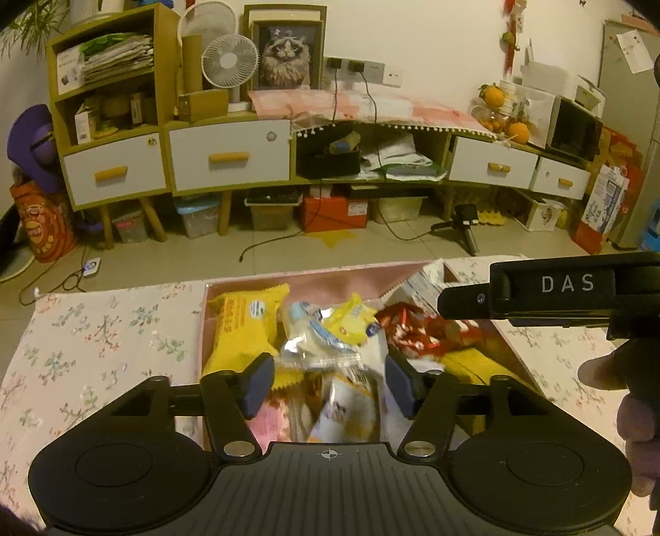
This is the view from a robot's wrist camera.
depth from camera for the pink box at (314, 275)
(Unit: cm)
29.9 cm
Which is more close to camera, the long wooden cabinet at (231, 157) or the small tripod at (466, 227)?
the long wooden cabinet
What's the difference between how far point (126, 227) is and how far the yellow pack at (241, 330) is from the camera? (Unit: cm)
70.6 cm
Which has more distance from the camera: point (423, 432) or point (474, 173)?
point (474, 173)
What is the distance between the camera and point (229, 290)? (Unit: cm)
27.9 cm
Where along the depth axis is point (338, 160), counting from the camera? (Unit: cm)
90.5 cm
